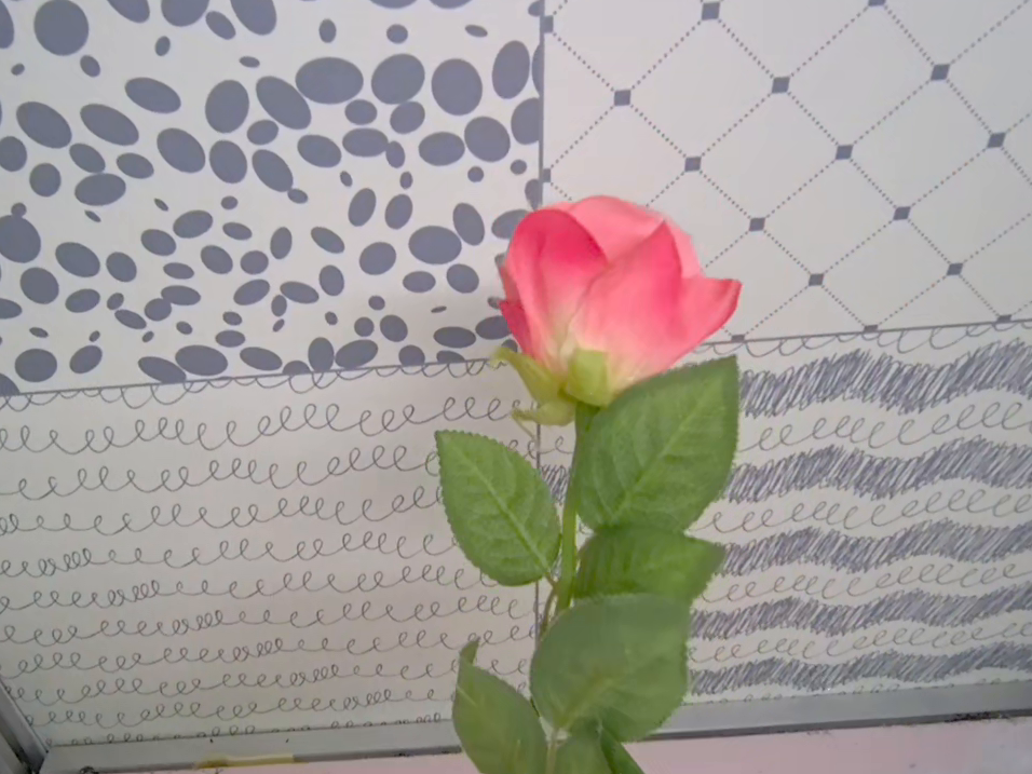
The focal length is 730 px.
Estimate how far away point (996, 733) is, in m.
0.490
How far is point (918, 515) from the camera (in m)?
0.447
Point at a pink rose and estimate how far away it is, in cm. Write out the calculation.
Location: (606, 286)
Edges: (512, 338), (690, 242)
Span in the image = √((690 − 512)² + (338 − 242)²) = 202 px
Real span ≈ 5.6 cm
Depth = focal length × real span ÷ span in the image = 730 × 5.6 ÷ 202 = 20.2 cm
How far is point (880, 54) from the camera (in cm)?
30.8
